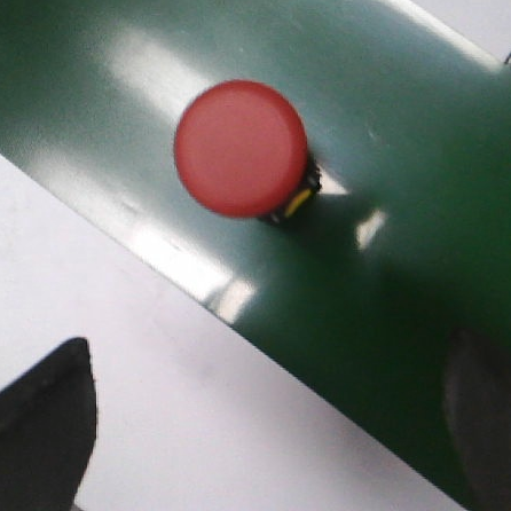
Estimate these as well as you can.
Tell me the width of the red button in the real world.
Around 3.3 centimetres, I'd say.
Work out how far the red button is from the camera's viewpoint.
Its depth is about 14.0 centimetres.
